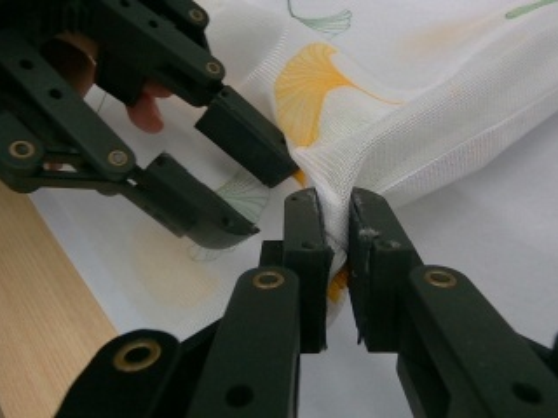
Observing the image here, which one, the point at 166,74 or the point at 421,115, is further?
the point at 166,74

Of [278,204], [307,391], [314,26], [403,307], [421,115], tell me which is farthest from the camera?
[314,26]

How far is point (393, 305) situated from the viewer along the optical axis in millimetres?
76

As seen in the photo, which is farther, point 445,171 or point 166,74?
point 166,74

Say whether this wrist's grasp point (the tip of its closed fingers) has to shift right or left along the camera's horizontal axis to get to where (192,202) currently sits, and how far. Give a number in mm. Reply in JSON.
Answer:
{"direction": "left", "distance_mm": 47}

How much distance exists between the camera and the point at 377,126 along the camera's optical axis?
115 mm

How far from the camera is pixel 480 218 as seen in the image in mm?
142

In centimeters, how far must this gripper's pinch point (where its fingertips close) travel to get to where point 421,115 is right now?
4.5

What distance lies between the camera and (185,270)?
17.8 centimetres

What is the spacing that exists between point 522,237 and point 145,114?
0.17 meters

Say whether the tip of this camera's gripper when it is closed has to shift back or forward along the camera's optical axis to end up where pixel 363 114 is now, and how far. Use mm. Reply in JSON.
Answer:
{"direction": "forward", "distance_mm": 23}

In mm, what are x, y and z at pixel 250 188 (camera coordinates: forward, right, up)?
(182, -13, 9)

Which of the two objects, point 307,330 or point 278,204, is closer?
point 307,330

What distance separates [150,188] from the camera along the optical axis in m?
0.13

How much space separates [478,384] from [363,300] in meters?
0.03

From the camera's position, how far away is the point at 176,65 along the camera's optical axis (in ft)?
0.48

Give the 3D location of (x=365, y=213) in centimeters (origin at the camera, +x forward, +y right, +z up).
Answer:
(8.9, 2.1, -0.1)

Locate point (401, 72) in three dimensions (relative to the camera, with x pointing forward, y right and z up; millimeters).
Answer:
(177, 59, 66)

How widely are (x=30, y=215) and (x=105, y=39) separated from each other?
0.444 ft

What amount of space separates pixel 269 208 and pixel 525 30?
0.12 metres

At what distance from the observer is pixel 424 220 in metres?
0.15

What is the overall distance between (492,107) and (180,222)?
0.11 metres

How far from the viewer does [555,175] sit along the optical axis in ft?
0.45

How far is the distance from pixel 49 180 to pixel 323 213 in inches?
3.31

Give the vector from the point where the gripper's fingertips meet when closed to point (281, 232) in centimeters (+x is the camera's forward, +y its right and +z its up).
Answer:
(5.5, -1.7, -0.4)

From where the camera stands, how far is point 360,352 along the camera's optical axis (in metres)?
0.14

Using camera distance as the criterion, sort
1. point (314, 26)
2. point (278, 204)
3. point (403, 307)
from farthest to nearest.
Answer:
point (314, 26)
point (278, 204)
point (403, 307)
